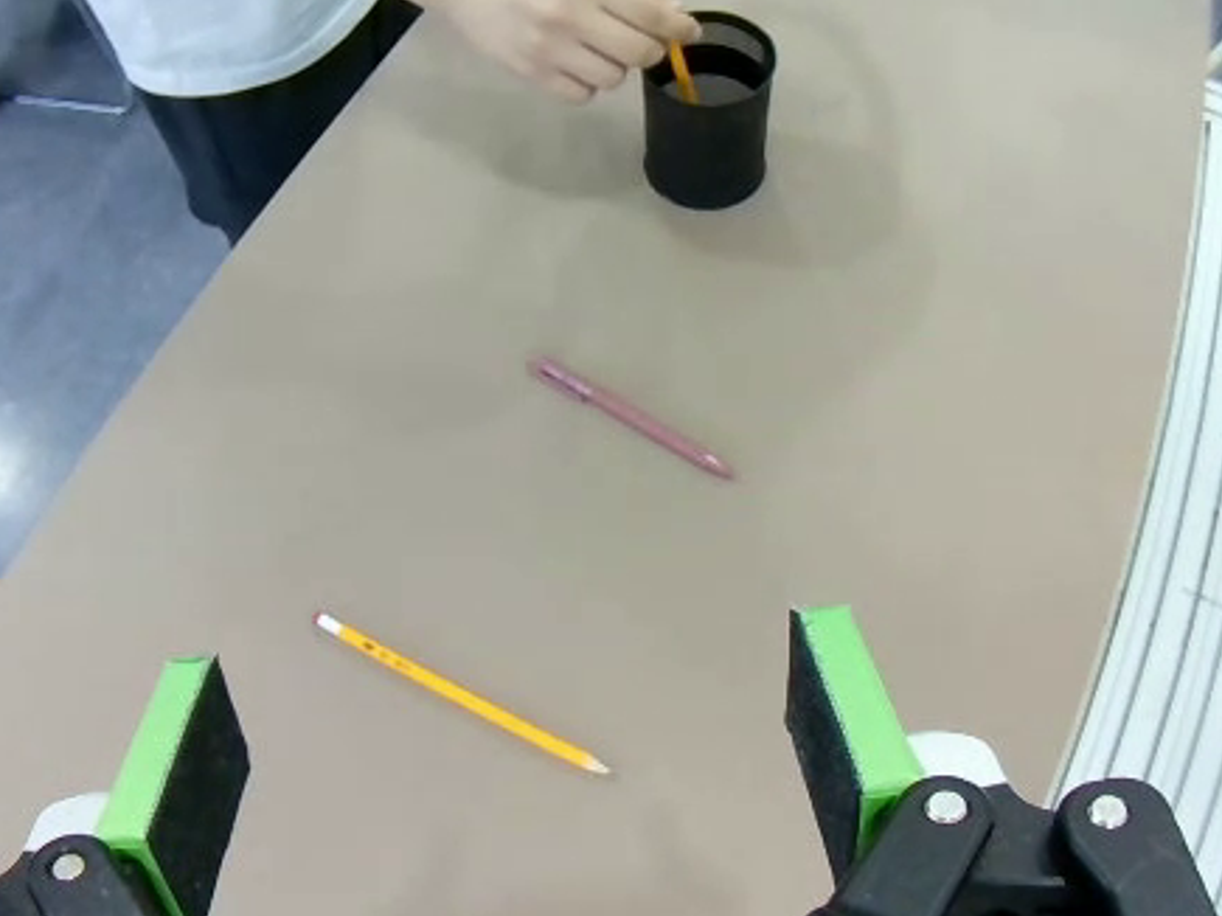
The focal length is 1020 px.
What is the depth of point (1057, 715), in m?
0.467
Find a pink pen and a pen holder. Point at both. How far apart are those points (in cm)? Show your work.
Pink pen: pixel (563, 380), depth ≈ 60.4 cm
Pen holder: pixel (706, 150), depth ≈ 60.6 cm
Offset across the image ≈ 16.7 cm
Depth offset = 60.6 − 60.4 = 0.2 cm
Straight-line distance = √(offset across the image² + depth offset²) = √(16.7² + 0.2²) = 16.7 cm
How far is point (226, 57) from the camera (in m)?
0.828
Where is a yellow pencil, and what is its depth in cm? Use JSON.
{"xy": [352, 636], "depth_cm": 54.3}
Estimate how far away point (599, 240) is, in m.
0.652
